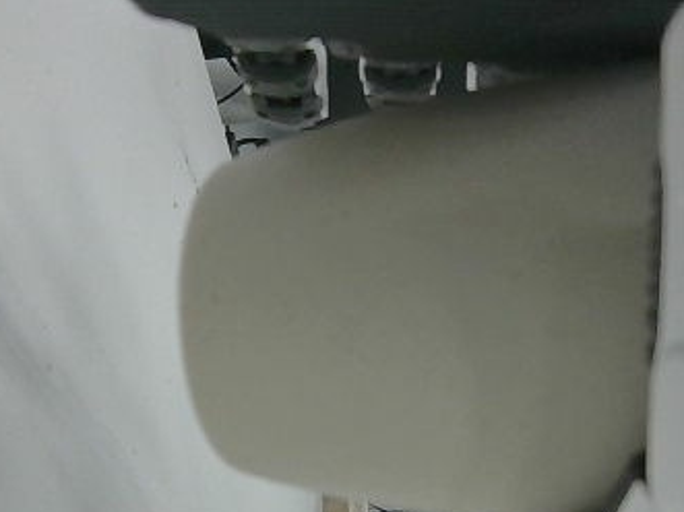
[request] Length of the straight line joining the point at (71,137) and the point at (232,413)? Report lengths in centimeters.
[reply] 31.8
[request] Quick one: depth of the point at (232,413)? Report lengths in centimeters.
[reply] 12.9
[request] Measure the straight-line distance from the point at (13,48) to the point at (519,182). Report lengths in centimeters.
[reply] 30.3
